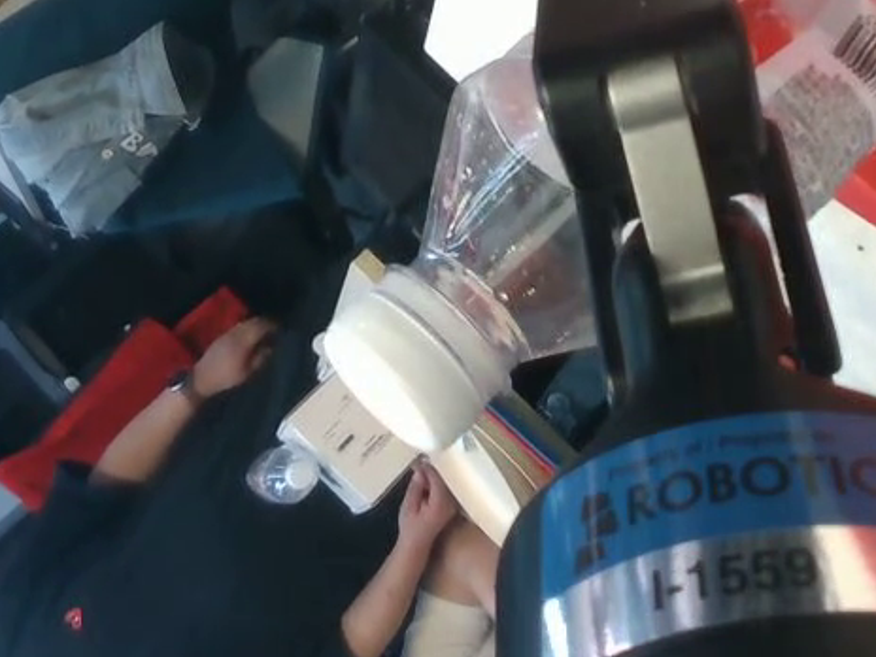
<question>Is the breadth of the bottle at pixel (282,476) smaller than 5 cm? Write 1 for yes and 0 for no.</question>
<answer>0</answer>
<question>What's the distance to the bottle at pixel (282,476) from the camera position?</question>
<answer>Looks like 1.372 m.</answer>
